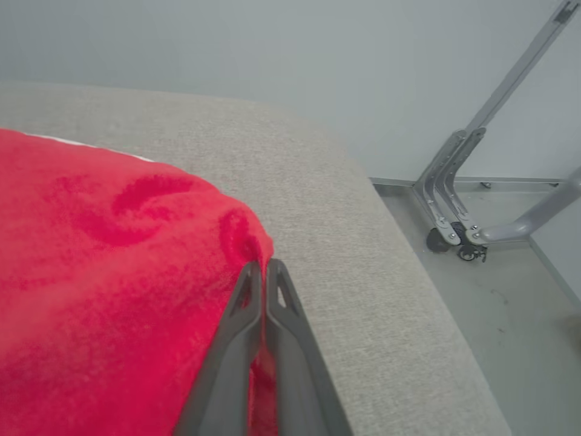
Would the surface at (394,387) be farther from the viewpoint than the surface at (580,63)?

no

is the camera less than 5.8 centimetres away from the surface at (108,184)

no

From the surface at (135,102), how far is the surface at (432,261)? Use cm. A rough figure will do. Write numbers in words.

sixty-five centimetres

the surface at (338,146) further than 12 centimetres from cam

yes

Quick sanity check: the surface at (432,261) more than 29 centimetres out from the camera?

yes

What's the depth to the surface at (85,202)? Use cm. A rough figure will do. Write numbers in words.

thirteen centimetres

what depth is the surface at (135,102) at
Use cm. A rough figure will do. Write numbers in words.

twenty-five centimetres

